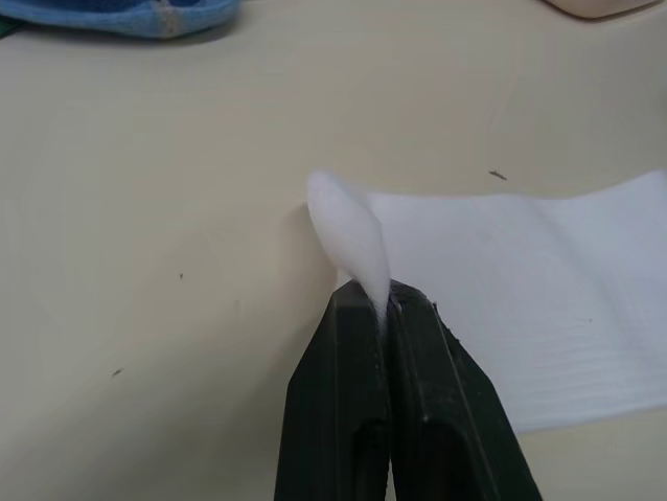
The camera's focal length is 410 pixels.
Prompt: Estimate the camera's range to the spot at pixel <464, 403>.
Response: About 6.0cm

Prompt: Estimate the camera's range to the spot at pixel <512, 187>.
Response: About 15.1cm

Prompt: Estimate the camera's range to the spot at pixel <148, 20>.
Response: About 16.6cm

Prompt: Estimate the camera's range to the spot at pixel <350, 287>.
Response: About 8.2cm

